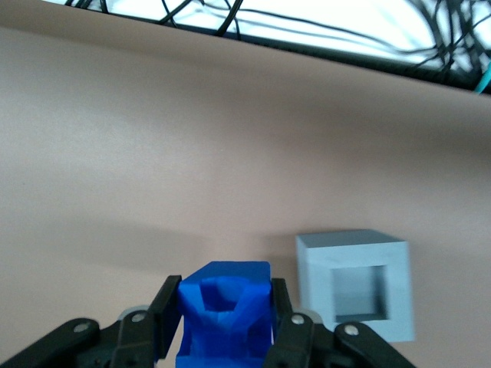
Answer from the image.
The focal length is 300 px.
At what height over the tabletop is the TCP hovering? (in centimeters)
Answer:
The drop is 18.9 cm.
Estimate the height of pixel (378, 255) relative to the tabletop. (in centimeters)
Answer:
Its height is 7.7 cm.
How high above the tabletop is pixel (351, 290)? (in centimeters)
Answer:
It's 6.6 cm up.
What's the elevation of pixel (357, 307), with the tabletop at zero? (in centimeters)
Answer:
It's 6.5 cm up.
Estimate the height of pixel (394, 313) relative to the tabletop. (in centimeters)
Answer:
Its height is 7.6 cm.
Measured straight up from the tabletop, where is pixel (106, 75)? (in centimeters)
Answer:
Its height is 0.0 cm.
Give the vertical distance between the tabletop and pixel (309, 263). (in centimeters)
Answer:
Its height is 7.8 cm.
